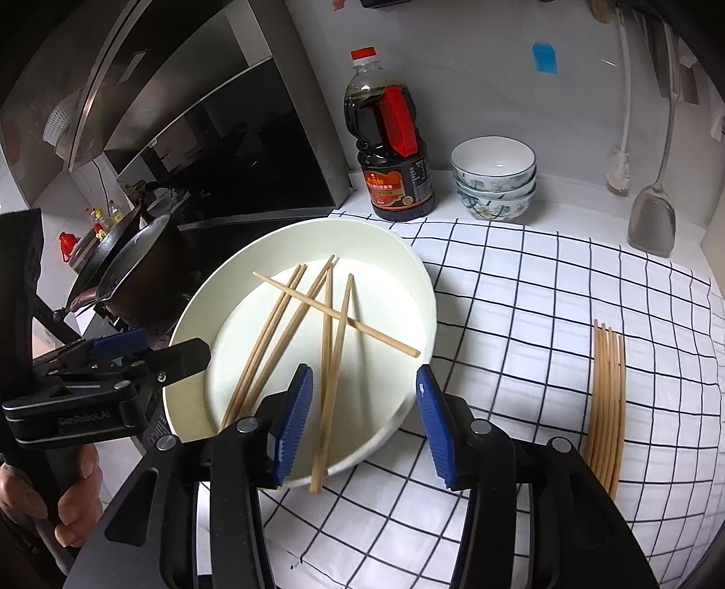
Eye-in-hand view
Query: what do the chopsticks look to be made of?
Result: They look like wood or bamboo.
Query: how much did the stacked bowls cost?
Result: can't tell from the photo
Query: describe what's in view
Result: A gripper is held over a kitchen counter with chopsticks in a round white basin, more chopsticks lined up on a checked cloth, and a dark bottle, stacked bowls and a spatula near the wall.
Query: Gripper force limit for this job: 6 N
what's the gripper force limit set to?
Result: 6 N
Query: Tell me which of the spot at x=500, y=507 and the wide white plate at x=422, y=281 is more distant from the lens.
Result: the wide white plate at x=422, y=281
